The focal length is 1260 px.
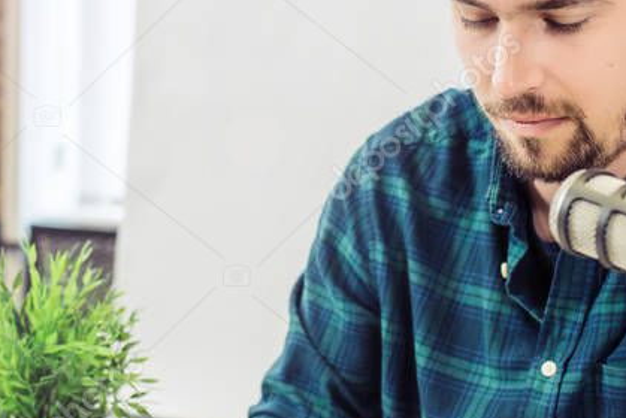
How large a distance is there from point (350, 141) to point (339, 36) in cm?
20

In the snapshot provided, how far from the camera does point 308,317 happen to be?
1407mm

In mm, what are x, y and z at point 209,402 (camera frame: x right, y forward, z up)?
(-193, 2374, -363)

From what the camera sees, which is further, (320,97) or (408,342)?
(320,97)

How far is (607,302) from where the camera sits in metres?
1.20

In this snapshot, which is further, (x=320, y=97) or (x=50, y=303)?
(x=320, y=97)

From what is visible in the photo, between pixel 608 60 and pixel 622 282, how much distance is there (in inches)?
8.9

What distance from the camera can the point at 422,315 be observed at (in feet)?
4.36

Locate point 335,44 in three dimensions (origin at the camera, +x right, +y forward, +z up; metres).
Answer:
(0.04, 2.34, 0.31)

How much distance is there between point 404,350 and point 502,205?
0.64ft

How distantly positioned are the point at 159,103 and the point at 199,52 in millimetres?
134

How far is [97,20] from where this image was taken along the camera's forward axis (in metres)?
3.90

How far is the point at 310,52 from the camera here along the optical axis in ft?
7.74

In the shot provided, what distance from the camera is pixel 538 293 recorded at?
1.28 meters

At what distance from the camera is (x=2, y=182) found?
13.4 feet

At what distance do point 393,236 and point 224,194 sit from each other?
3.51 ft

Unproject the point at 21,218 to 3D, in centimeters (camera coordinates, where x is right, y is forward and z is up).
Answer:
(-93, 405, -3)

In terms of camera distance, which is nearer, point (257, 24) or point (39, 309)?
point (39, 309)

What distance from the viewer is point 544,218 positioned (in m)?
1.30

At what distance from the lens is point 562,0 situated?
3.52 feet

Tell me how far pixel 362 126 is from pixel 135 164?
0.49m
